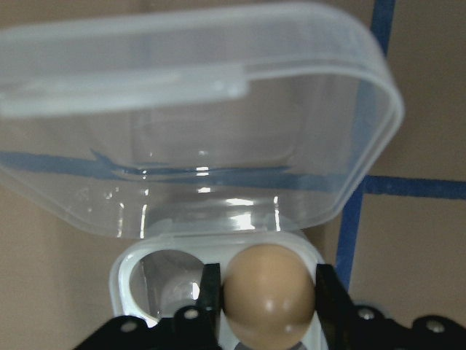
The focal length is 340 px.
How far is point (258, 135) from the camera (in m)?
0.172
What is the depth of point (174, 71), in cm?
16.1
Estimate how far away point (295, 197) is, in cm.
18.0
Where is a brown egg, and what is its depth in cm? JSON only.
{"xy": [269, 293], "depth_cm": 13.7}
